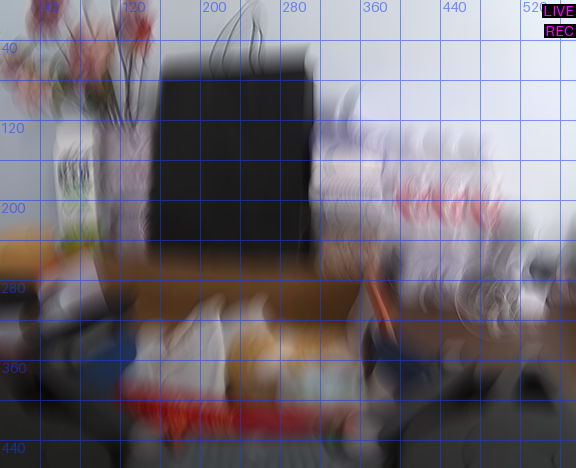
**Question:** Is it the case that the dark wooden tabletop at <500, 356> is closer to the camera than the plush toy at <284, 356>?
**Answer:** no

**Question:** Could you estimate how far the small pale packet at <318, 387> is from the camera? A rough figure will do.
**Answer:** 200 millimeters

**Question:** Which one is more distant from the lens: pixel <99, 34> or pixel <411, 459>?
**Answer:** pixel <99, 34>

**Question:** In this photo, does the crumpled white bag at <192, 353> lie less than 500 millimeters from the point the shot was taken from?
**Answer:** yes

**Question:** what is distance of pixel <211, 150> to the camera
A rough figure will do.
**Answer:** 547 millimeters

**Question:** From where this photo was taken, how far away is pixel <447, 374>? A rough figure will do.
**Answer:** 78 millimeters

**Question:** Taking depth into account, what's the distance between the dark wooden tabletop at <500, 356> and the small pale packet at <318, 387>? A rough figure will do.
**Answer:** 257 millimeters

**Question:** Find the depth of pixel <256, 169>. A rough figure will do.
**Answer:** 533 millimeters

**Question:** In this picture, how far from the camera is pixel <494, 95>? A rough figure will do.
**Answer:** 530 millimeters

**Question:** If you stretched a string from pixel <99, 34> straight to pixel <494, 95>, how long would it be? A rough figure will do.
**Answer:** 661 millimeters

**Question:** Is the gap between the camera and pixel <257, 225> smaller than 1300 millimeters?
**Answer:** yes

